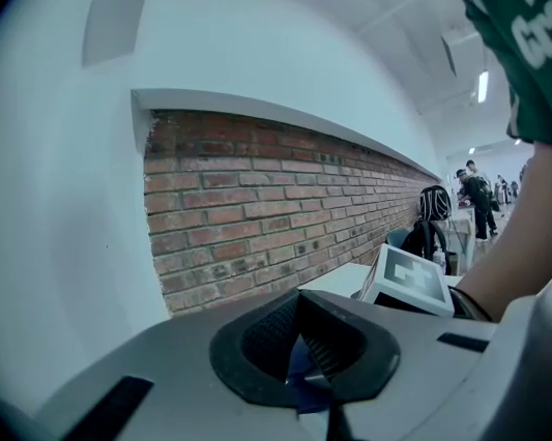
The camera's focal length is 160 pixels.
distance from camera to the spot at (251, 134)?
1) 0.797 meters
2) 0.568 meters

2

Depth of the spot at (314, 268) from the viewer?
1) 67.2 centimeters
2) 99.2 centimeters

1

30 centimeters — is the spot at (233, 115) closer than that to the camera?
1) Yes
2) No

2

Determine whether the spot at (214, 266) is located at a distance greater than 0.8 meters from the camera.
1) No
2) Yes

1

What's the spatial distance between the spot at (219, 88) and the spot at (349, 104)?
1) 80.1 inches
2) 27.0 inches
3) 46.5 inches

2

